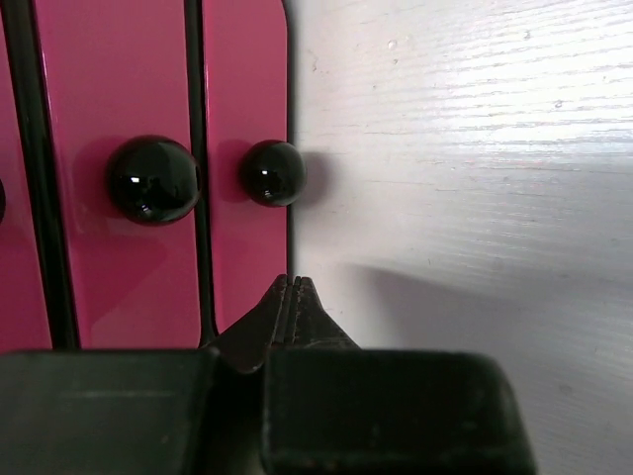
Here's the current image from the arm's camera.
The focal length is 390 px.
Prompt: I need to know whether the round black knob seen at (x=154, y=183) is less than 2.8 centimetres from the hand's fingertips. Reply YES or NO.
Response: NO

Prompt: Which way is the pink drawer seen at (x=23, y=314), left or right of the gripper jaws?
Response: left

